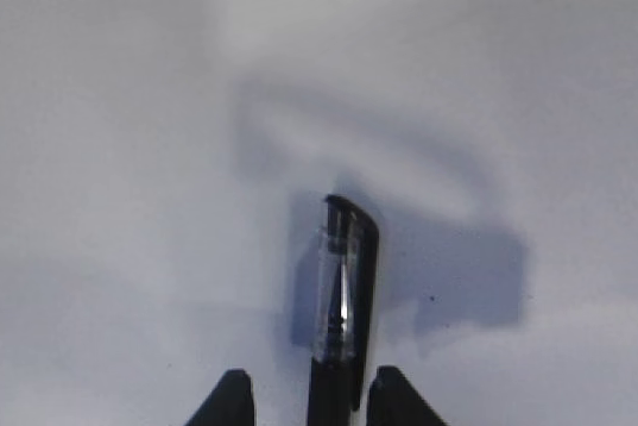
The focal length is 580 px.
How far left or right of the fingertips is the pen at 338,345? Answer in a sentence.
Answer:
The TCP must translate sideways to align with the pen at 338,345, by 0.3 in to the right.
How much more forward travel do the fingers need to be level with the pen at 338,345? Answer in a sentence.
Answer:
Along the gripper's pointing direction, the pen at 338,345 lies ahead of the fingertips by 0.5 in.
